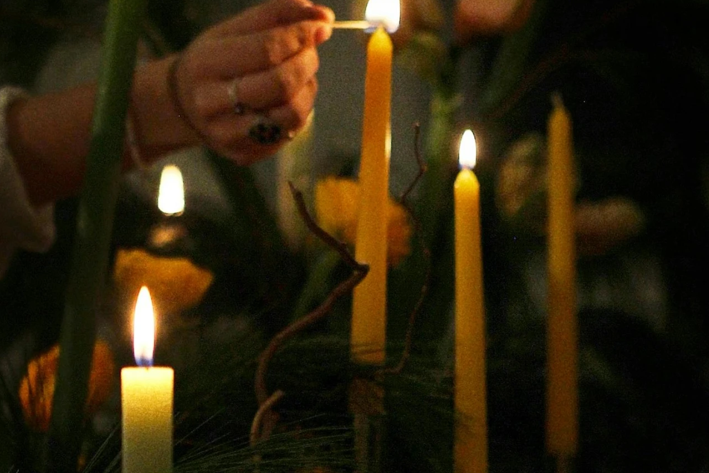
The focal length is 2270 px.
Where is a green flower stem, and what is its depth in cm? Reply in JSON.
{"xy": [95, 221], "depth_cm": 141.7}
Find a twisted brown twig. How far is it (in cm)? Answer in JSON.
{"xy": [300, 323], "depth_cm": 119.2}
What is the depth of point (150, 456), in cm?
101.5
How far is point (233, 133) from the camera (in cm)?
148.2
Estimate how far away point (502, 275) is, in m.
2.090
